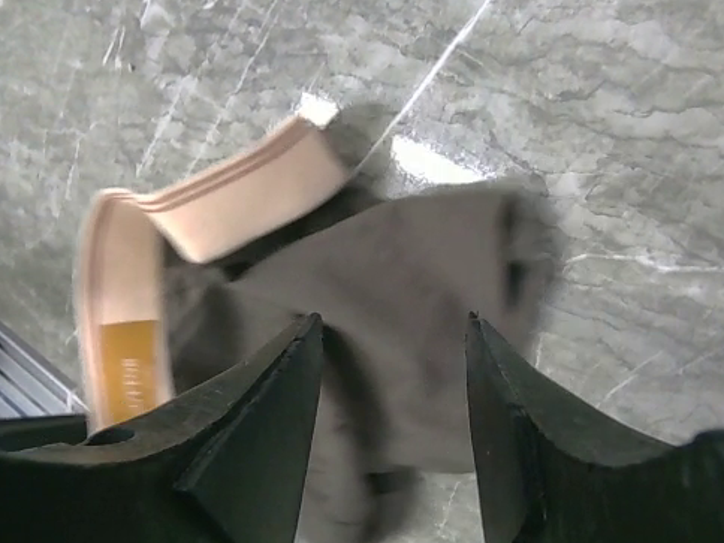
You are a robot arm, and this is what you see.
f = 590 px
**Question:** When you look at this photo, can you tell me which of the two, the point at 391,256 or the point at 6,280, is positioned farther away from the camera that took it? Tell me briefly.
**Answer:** The point at 6,280, by depth.

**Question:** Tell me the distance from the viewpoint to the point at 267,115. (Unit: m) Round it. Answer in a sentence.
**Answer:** It's 0.29 meters away.

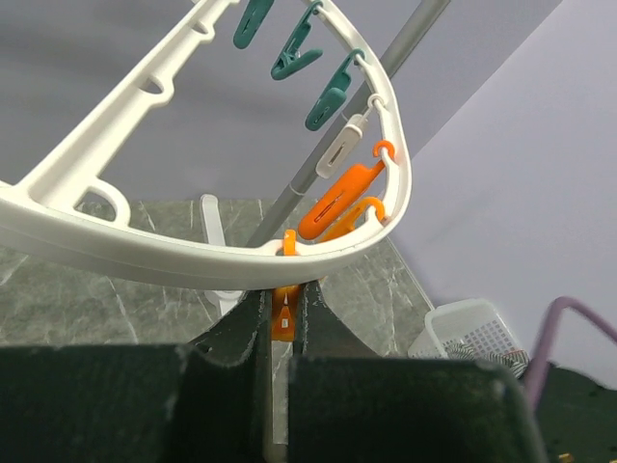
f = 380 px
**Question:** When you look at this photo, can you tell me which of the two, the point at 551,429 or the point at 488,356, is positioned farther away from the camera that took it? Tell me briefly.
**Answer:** The point at 488,356, by depth.

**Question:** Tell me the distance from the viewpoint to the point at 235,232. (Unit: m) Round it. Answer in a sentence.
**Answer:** It's 0.70 meters away.

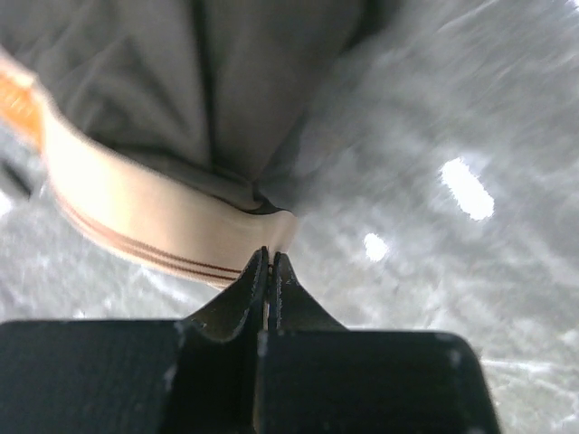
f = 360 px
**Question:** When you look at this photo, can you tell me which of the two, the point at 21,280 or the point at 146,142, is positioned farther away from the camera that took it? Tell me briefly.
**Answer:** The point at 21,280, by depth.

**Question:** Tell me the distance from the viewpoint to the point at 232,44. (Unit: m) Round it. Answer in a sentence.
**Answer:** It's 0.14 meters away.

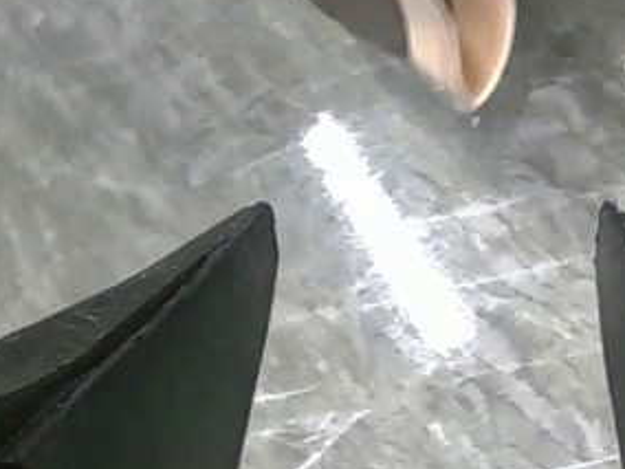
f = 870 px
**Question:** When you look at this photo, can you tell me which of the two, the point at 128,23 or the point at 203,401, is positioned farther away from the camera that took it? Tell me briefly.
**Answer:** The point at 128,23, by depth.

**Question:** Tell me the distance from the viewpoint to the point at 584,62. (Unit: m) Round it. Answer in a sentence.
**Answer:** It's 0.33 meters away.

